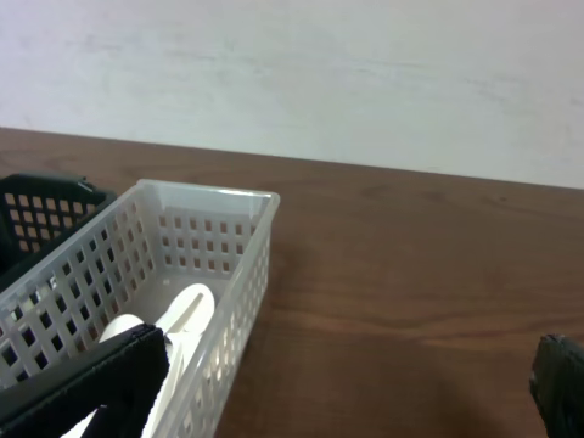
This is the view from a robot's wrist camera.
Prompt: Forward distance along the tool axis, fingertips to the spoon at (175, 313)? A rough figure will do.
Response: 7 inches

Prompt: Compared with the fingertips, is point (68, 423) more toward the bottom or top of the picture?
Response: Bottom

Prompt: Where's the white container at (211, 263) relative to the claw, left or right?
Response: Left

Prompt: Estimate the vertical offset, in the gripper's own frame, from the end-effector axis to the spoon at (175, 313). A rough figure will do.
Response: 5 inches down

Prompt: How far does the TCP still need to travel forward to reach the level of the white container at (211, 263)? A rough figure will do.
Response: 10 inches

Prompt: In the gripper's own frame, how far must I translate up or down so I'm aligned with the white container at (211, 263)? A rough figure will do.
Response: 5 inches down

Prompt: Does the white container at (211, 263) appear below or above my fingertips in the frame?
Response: Above

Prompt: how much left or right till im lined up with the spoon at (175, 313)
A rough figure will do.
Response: 5 inches left

